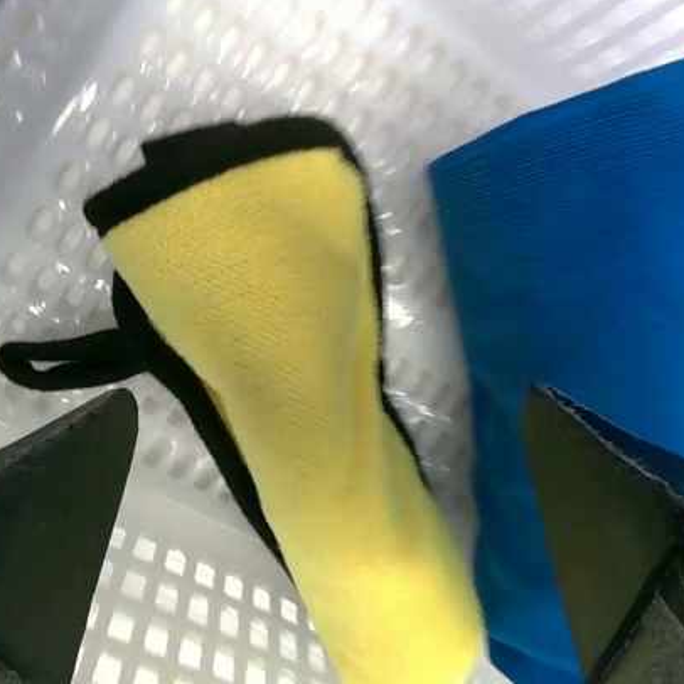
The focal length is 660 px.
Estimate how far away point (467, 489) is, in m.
0.249
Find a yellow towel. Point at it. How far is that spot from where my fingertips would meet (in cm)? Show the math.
Where the fingertips would meet: at (330, 393), depth ≈ 14.8 cm
Yellow towel: at (241, 238), depth ≈ 17.0 cm
Ahead = object depth − fingertip depth = 17.0 − 14.8 = 2.2 cm
Right of the fingertips ≈ -2.4 cm
Down from the fingertips ≈ -3.6 cm
Total distance = √(ahead² + right² + down²) = √(2.2² + (-2.4)² + (-3.6)²) = 4.9 cm
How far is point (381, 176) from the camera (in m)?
0.224
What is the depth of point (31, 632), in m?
0.098
